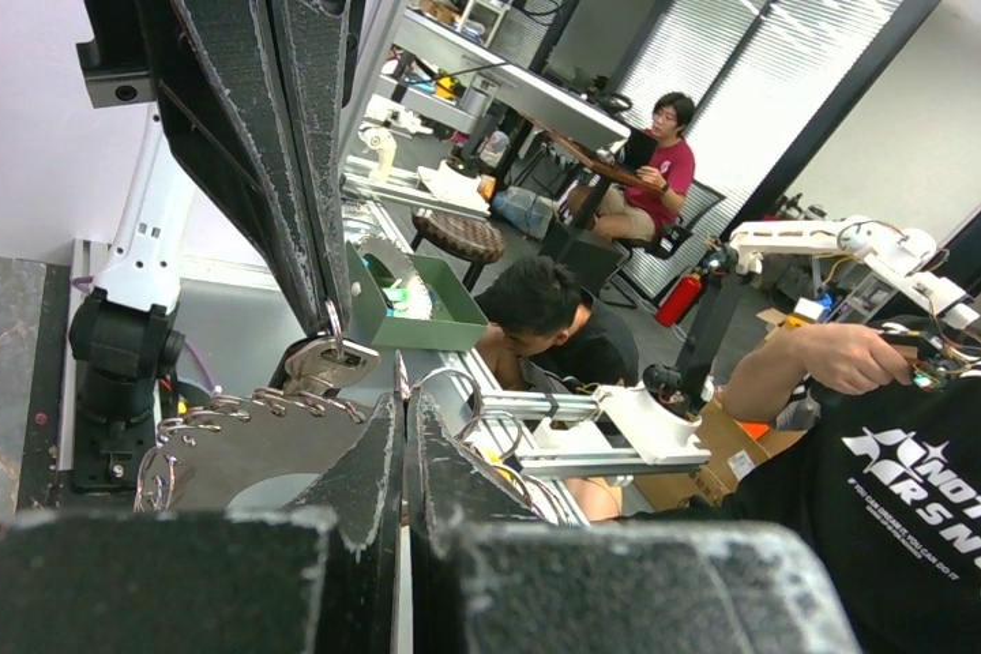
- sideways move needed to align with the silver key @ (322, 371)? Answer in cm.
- 2.3 cm to the left
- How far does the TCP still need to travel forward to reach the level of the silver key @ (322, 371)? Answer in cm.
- 1.2 cm
